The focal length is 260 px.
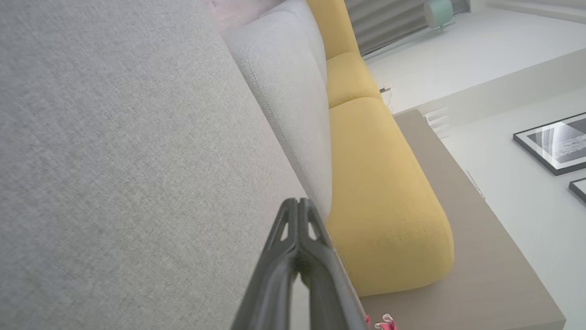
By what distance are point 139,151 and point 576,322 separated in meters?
1.367

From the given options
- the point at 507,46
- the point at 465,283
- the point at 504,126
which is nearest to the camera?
the point at 465,283

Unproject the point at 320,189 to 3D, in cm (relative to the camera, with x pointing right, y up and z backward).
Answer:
(8.1, -7.2, -76.2)

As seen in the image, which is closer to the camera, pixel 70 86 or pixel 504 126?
pixel 70 86

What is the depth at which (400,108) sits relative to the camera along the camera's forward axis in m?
1.966

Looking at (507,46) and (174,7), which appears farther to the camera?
(507,46)

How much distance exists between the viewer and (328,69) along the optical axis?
238.5 centimetres

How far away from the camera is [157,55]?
22.8cm

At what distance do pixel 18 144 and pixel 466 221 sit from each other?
1.246 meters

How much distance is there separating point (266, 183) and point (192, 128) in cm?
12.6

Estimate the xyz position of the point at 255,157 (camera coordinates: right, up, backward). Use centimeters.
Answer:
(-4.6, 0.9, -33.2)

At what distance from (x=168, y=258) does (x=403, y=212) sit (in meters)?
0.748

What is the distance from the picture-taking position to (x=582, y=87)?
66.94 inches

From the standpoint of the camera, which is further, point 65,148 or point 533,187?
point 533,187

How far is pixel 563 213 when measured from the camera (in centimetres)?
111.7

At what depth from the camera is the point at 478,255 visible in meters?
0.889

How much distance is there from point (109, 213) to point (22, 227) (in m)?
0.039

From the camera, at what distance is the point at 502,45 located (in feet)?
6.877

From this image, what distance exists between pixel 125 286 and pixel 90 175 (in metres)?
0.065

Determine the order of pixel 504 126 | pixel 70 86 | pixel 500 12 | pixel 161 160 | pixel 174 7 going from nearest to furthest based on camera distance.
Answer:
1. pixel 70 86
2. pixel 161 160
3. pixel 174 7
4. pixel 504 126
5. pixel 500 12

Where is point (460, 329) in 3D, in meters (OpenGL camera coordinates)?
(0.503, -0.492, -0.730)

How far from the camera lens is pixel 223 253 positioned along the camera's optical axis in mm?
218

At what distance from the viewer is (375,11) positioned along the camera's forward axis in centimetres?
327.4
